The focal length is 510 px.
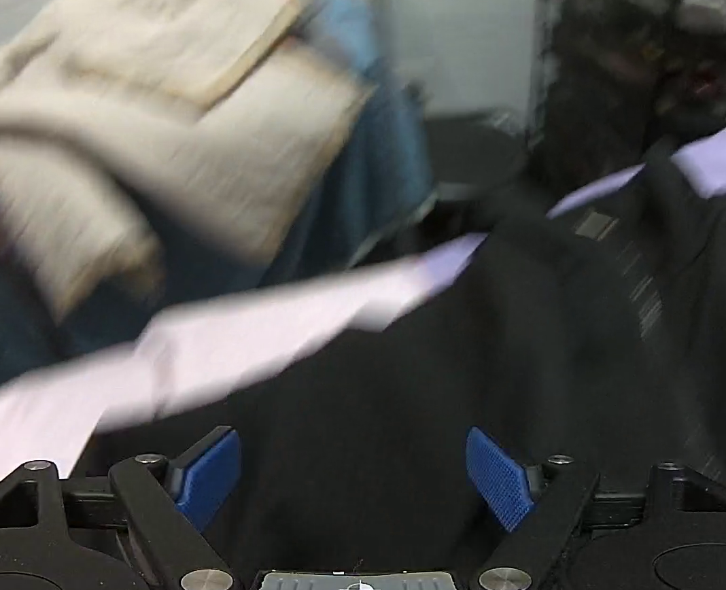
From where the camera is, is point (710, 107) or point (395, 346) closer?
point (395, 346)

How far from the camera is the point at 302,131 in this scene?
0.493 m

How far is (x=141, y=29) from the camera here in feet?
1.616

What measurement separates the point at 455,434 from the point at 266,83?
414 mm

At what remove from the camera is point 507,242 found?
305mm

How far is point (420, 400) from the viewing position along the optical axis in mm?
226

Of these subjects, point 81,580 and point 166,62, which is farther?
point 166,62

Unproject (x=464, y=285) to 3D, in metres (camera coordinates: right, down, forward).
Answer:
(0.057, -0.005, 0.283)

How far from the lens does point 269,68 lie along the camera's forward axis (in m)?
0.492

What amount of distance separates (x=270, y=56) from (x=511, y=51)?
32.90 inches

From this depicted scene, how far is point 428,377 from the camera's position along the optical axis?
0.236 metres

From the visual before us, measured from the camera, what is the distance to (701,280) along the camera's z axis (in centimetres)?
26.0

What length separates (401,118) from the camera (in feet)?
2.182

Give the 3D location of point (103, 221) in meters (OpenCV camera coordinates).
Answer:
(-0.257, -0.074, 0.455)

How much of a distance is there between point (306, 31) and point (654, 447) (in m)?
0.554

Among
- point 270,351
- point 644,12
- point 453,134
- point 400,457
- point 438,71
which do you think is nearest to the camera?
point 400,457

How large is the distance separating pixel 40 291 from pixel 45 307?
31 millimetres

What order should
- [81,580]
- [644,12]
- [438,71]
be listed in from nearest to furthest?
[81,580] < [644,12] < [438,71]

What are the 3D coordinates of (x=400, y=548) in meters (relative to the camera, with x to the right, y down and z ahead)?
(0.015, 0.099, 0.182)

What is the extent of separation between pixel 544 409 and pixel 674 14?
0.674 m

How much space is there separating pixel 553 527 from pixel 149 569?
6.5 cm

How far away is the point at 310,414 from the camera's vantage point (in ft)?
0.734

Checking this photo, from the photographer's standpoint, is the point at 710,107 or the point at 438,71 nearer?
the point at 710,107
